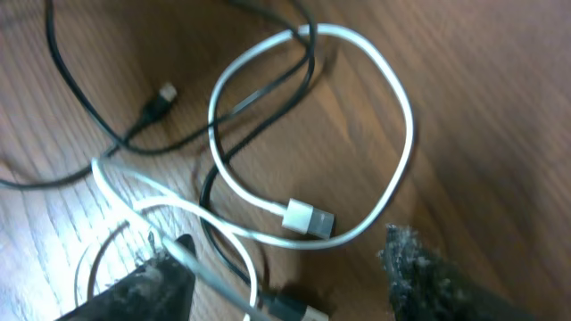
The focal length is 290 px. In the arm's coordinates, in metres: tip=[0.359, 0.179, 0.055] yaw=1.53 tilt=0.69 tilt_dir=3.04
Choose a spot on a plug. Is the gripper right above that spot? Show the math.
Plug: at (306, 219)
Going straight down, the gripper lands at: (276, 253)
Offset right in the picture ~ 0.015 m
Offset up in the picture ~ 0.019 m
Picture right, in the arm's axes = (cos(yaw), sin(yaw)) = (cos(1.53), sin(1.53)) = (0.041, 0.999)
Picture up, in the arm's axes = (-sin(yaw), cos(yaw)) = (-0.999, 0.041)
Move = offset right * picture right + offset up * picture up = 0.015 * (0.041, 0.999) + 0.019 * (-0.999, 0.041) = (-0.018, 0.016) m
Goal = tip + move = (0.359, 0.179) + (-0.018, 0.016) = (0.341, 0.195) m
Distance to move = sqrt((-0.018)**2 + 0.016**2) = 0.024 m
Lined up (within 0.02 m)? 0.024 >= 0.02, so no
